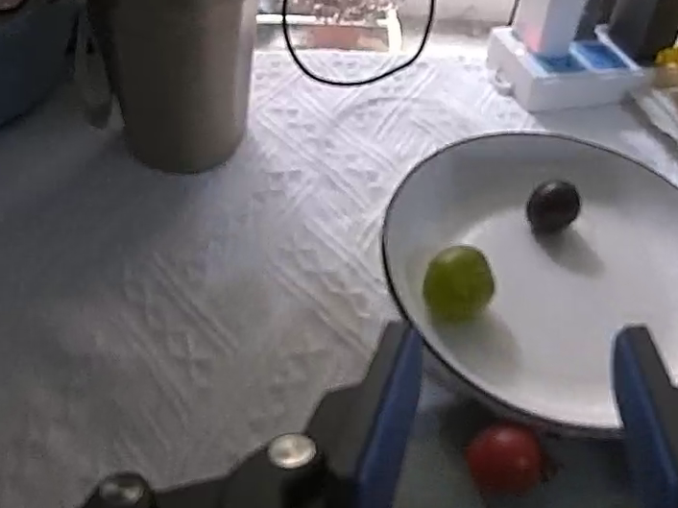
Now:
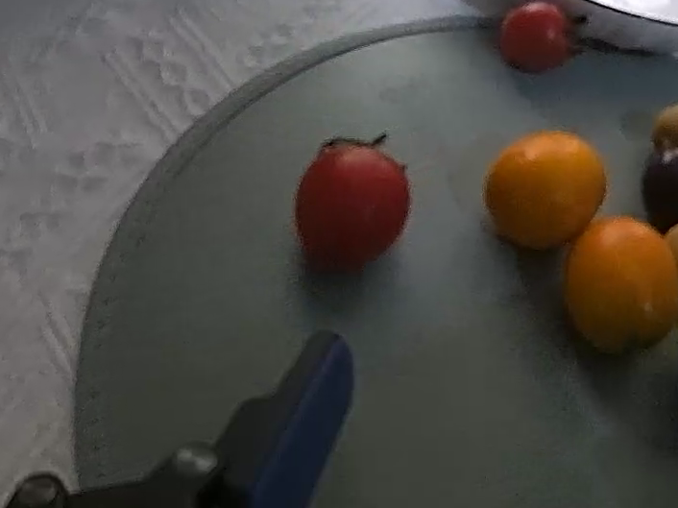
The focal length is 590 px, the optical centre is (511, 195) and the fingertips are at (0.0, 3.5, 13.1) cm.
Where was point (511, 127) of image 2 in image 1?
out of view
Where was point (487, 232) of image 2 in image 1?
out of view
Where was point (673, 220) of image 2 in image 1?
out of view
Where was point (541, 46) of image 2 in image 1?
[512, 476]
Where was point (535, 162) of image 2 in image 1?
out of view
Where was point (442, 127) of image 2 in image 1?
out of view
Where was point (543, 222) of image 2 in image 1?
out of view
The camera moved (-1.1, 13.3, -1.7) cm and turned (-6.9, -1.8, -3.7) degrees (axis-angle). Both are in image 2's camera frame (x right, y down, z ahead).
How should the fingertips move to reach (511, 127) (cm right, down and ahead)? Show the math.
Same point in image 1: out of view, so can't triangulate
Depth ≈ 20.8 cm
Right of the camera = (x - centre x) · depth / focal length = (511 - 511) · 20.8 / 590 = 0.0 cm
Down from the camera = (y - centre y) · depth / focal length = (127 - 195) · 20.8 / 590 = -2.4 cm
Offset = (right, down, depth) - fingertips = (0.0, -2.4, 20.8) - (0.0, 3.5, 13.1) = (0.0, -5.9, 7.7) cm
Between the fingers? no
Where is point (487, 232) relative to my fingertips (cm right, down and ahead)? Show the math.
Same point in image 1: out of view, so can't triangulate
Depth ≈ 17.6 cm
Right of the camera = (x - centre x) · depth / focal length = (487 - 511) · 17.6 / 590 = -0.7 cm
Down from the camera = (y - centre y) · depth / focal length = (232 - 195) · 17.6 / 590 = 1.1 cm
Offset = (right, down, depth) - fingertips = (-0.7, 1.1, 17.6) - (0.0, 3.5, 13.1) = (-0.7, -2.4, 4.5) cm
Between the fingers? no
